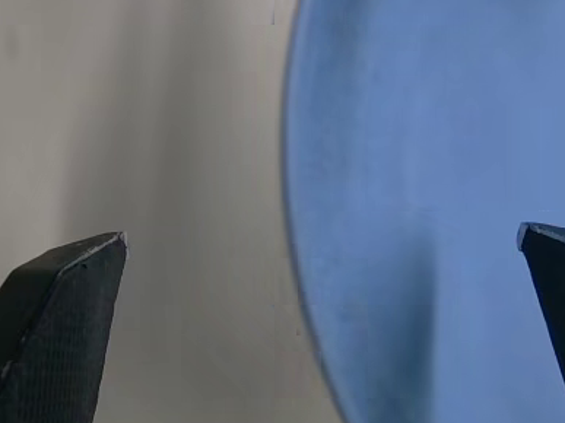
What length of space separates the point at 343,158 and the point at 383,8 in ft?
0.119

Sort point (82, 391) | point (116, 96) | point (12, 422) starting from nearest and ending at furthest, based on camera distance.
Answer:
point (12, 422) < point (82, 391) < point (116, 96)

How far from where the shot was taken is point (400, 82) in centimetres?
12.5

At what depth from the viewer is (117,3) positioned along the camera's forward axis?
0.757 ft

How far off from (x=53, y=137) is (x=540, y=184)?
0.159 m

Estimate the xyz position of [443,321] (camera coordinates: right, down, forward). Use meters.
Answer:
(0.032, 0.022, 0.118)

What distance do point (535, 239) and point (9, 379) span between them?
0.082m

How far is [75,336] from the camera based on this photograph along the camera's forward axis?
7.9 cm

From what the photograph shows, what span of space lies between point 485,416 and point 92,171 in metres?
0.159

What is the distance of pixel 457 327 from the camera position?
0.119m

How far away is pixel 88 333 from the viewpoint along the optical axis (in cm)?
8.5

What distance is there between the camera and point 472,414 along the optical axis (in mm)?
114

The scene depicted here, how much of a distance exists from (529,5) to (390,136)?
2.32 inches

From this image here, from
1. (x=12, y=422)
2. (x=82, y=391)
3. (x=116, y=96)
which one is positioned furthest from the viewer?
(x=116, y=96)

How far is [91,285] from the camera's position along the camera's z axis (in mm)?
85

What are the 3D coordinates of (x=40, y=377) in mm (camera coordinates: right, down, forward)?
(-28, 19, 68)

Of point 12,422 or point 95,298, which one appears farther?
point 95,298

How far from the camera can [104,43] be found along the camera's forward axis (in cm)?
22.5

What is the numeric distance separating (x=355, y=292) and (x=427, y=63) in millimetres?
57

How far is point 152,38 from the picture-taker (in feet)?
0.799

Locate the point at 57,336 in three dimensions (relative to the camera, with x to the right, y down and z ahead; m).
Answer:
(-0.028, 0.016, 0.072)

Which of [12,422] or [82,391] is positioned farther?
[82,391]

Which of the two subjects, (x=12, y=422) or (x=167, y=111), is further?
(x=167, y=111)
